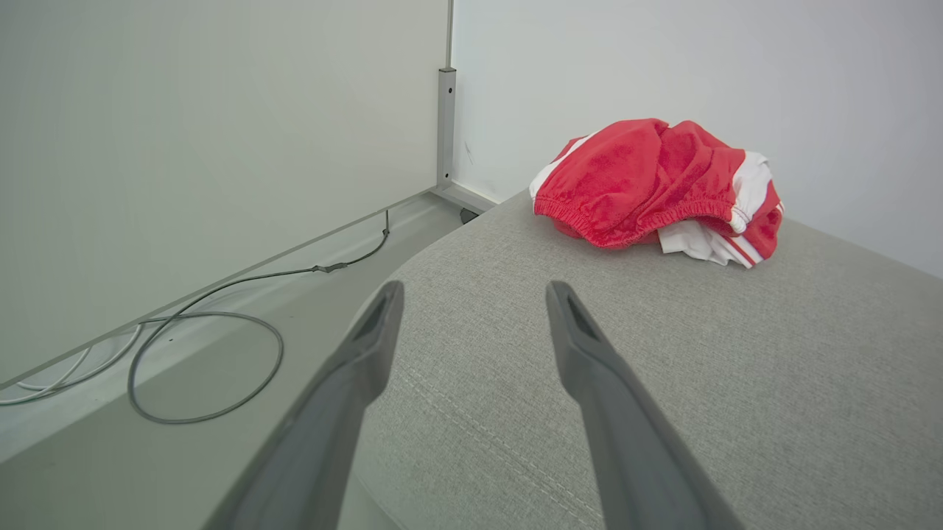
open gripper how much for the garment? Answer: 11.3 centimeters.
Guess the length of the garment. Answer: 19.9 centimeters.
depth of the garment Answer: 29.7 centimeters.
